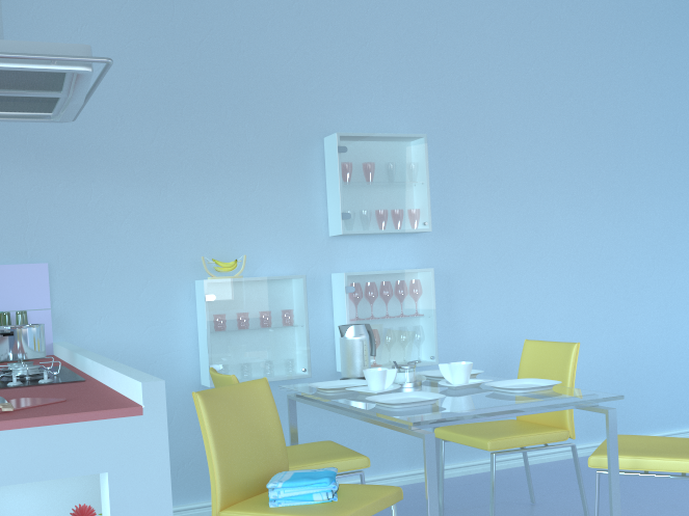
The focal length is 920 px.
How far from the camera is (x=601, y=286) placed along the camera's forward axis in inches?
190

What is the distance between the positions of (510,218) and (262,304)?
1.42 metres

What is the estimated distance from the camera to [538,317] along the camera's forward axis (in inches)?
184

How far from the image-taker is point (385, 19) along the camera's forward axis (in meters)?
4.39

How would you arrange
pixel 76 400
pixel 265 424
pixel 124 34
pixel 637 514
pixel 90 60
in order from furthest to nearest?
1. pixel 124 34
2. pixel 637 514
3. pixel 265 424
4. pixel 90 60
5. pixel 76 400

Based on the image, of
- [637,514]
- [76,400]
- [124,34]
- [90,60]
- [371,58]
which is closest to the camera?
[76,400]

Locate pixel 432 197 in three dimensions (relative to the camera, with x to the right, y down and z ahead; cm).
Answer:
(43, -29, 445)

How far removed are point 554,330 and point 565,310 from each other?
0.41 ft

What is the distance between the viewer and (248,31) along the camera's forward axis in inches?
163

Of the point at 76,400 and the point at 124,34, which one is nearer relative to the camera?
the point at 76,400

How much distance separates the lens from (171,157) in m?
3.98

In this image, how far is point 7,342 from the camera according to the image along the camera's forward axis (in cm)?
284

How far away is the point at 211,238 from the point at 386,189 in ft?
2.66

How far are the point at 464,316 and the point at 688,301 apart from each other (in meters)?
1.43

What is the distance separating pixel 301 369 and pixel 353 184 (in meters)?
0.85

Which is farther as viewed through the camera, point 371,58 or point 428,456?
point 371,58

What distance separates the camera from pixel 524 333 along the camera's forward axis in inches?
182

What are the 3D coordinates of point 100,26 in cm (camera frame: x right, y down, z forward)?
(-100, -95, 389)

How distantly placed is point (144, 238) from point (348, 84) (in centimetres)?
119

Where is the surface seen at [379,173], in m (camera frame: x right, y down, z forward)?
(0.16, -0.38, 4.17)

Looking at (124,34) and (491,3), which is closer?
(124,34)

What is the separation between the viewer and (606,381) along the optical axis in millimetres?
4812

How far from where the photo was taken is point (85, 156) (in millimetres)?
3844
